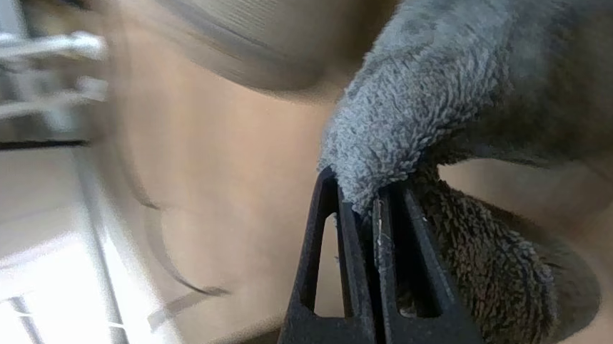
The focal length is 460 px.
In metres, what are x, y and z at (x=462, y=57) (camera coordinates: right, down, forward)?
(0.038, -0.027, 0.110)

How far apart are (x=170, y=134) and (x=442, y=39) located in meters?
0.680

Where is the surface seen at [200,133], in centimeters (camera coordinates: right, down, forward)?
(-14.0, -5.0, 61.8)

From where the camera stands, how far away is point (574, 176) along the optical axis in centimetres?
20.4

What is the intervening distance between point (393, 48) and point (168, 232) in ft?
2.952

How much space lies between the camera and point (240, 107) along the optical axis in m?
0.499

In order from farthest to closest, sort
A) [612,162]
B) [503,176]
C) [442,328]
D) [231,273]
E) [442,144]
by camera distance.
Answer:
[231,273]
[503,176]
[612,162]
[442,144]
[442,328]

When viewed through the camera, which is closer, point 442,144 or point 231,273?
point 442,144

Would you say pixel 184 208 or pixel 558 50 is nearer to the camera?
pixel 558 50

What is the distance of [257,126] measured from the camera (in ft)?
1.559

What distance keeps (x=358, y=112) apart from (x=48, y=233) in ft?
7.217

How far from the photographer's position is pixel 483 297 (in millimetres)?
112

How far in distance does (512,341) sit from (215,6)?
202 millimetres

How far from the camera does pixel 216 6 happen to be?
23.6 centimetres

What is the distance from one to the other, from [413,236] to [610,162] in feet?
0.483

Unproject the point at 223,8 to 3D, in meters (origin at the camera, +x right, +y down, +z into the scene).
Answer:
(-0.042, -0.082, 0.237)

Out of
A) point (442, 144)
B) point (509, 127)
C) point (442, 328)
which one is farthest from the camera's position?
point (509, 127)

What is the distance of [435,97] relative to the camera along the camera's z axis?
0.344 ft

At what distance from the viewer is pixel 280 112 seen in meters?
0.431

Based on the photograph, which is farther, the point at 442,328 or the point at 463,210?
the point at 463,210

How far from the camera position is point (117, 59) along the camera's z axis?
0.951m

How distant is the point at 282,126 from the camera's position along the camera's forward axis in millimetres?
434

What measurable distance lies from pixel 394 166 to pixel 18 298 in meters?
2.282
